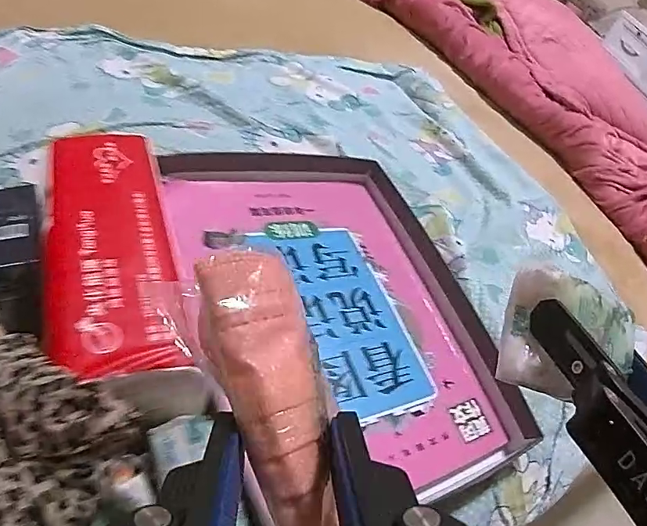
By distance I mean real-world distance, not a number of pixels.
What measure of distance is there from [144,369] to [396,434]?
18.7 cm

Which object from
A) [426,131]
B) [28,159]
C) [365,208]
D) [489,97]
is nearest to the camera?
[28,159]

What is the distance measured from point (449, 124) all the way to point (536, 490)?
0.48m

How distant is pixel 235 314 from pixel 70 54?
1.724 feet

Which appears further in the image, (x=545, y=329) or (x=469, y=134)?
(x=469, y=134)

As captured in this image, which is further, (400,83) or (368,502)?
(400,83)

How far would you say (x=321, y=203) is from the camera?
0.44 meters

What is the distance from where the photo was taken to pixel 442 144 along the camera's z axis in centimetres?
60.9

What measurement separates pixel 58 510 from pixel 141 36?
1.888 feet

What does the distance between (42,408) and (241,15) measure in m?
0.70

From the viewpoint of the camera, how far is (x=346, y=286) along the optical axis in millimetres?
380

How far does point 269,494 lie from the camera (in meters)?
0.10

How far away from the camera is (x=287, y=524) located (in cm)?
10.2

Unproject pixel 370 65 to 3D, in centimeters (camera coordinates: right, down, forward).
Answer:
(7.6, -30.9, 70.5)

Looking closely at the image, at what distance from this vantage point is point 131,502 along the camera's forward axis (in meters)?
0.20

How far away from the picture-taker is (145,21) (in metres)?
0.58

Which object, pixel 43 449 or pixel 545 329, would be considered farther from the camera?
pixel 545 329

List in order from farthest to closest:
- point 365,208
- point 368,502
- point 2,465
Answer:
point 365,208, point 2,465, point 368,502

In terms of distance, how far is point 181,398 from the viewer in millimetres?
216

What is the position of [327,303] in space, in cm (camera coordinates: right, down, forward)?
(0.3, 3.0, 36.1)

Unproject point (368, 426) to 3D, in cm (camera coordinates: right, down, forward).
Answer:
(3.1, 10.8, 30.6)

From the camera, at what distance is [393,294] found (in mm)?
396

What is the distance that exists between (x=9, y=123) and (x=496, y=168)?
573 millimetres
